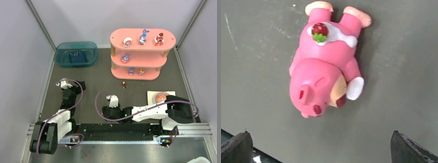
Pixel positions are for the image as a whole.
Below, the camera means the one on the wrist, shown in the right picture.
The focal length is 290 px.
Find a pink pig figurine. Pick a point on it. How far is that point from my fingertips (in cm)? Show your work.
Where the fingertips would meet: pixel (321, 139), depth ≈ 14.9 cm
Pink pig figurine: pixel (325, 70), depth ≈ 15.2 cm
Ahead = object depth − fingertip depth = 15.2 − 14.9 = 0.3 cm
Right of the fingertips ≈ 0.2 cm
Down from the fingertips ≈ -3.6 cm
Straight-line distance = √(ahead² + right² + down²) = √(0.3² + 0.2² + (-3.6)²) = 3.6 cm
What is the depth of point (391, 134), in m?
0.176
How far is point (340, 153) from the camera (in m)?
0.188
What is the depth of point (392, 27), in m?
0.167
